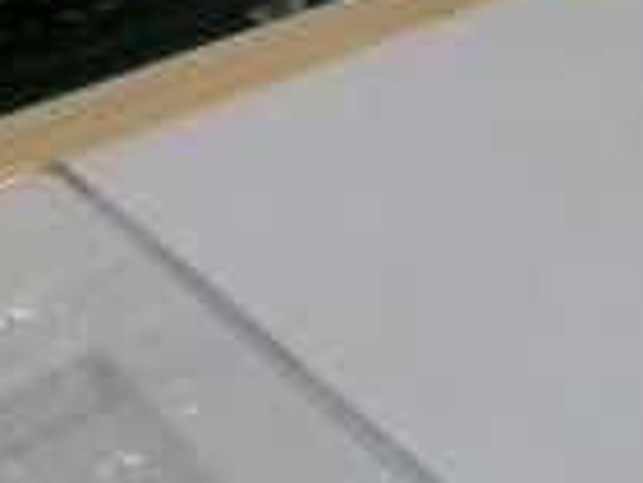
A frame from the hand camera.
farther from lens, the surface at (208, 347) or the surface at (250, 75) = the surface at (250, 75)
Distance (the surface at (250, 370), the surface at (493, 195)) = 5.4 inches
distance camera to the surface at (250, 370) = 13.1 inches
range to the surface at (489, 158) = 17.1 inches
